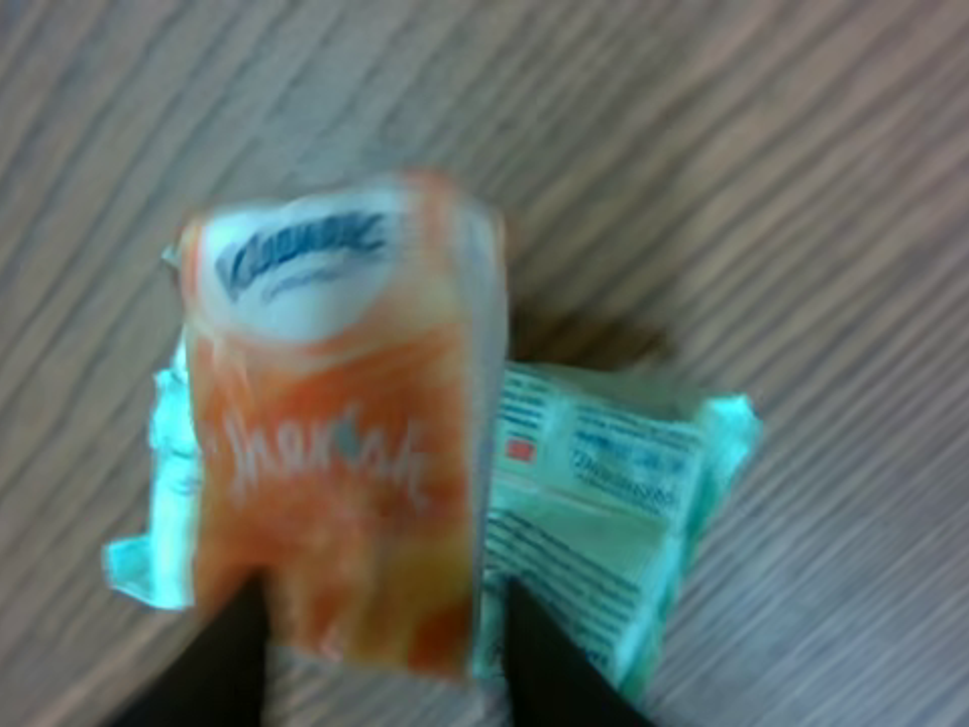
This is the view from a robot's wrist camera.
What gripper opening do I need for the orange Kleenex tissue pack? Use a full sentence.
To fit around the orange Kleenex tissue pack, the fingers should spread 4.5 cm.
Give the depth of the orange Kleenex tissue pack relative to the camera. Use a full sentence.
The distance between the lens and the orange Kleenex tissue pack is 9.1 cm.
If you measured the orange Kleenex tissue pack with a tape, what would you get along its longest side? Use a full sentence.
The estimate for the length of the orange Kleenex tissue pack is 6.8 cm.
